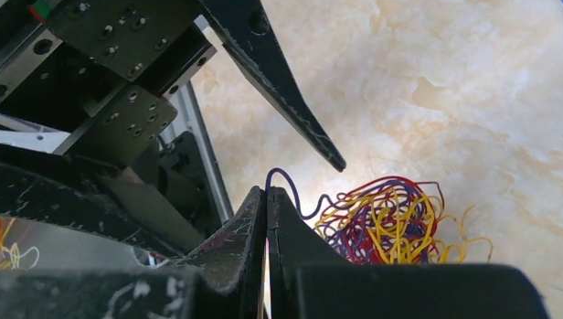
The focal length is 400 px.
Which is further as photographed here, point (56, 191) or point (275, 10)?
point (275, 10)

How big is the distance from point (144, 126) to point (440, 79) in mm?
290

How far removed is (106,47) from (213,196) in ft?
1.16

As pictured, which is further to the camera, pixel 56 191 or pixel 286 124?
pixel 286 124

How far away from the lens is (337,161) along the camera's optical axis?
7.06 inches

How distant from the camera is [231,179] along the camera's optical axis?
0.48 meters

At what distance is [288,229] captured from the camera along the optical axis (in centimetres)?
10.0

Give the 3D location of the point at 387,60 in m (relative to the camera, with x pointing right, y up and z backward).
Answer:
(0.112, 0.104, -0.409)

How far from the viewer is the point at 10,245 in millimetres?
688

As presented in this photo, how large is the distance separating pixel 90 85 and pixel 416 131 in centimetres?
29.3

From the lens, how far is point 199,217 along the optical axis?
0.47 meters

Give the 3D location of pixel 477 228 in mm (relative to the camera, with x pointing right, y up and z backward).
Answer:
(156, -54, -316)

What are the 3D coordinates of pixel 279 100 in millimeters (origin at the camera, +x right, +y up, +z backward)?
(-1, 24, -157)

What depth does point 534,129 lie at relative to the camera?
1.032ft

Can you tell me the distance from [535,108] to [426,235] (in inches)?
5.46

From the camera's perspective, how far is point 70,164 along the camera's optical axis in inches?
6.09

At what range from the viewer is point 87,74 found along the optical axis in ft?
0.51

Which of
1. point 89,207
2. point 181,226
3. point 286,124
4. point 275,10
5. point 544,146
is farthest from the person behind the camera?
point 275,10

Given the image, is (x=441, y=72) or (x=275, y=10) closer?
(x=441, y=72)

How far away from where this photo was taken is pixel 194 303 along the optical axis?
1.32 inches

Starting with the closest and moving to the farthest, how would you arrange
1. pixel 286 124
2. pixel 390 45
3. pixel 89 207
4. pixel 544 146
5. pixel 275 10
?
pixel 89 207 → pixel 544 146 → pixel 390 45 → pixel 286 124 → pixel 275 10

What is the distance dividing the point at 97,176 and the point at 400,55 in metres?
0.33

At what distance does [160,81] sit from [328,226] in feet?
0.76
